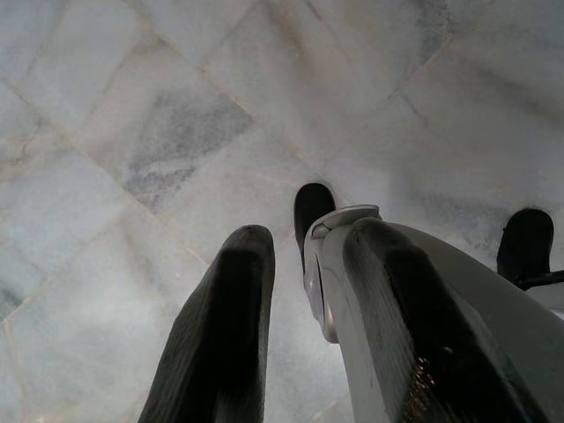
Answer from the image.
What's the distance to the surface at x=72, y=39 from the camera position? Report lengths in centimeters. -> 66.1
In this image, which is closer: the surface at x=89, y=241 or the surface at x=385, y=288? -> surface at x=385, y=288
What is the depth value of the surface at x=78, y=397? Report lengths in centimeters. -> 69.3
Measure how far the surface at x=23, y=272 and the surface at x=385, y=288 are from each other. Report lengths in centimeters. -> 81.7
Compute the norm of the vector from the surface at x=89, y=241 to the surface at x=72, y=39. Report lengths in centimeters. -> 37.3
I'd like the distance from the camera to the surface at x=112, y=405. Report lengths in centimeters. -> 68.6
